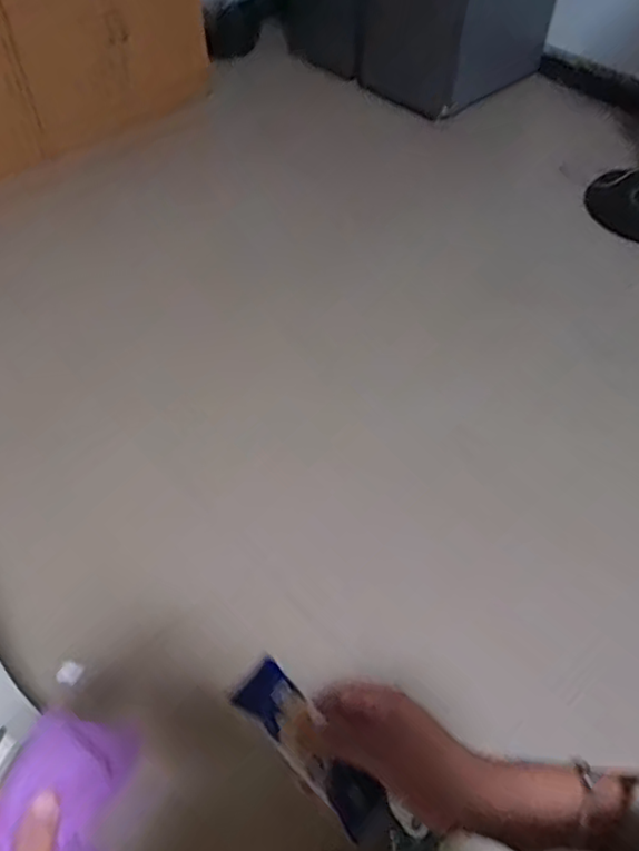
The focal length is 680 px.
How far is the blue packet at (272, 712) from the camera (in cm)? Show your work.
Endpoints: (247, 677), (380, 830)
Actual size: about 13.5 cm
Size in the image = sqrt((380 - 247)^2 + (830 - 677)^2) = 203 px
Distance from the camera = focal length * actual size / size in the image = 680 * 13.5 / 203 = 45.2 cm
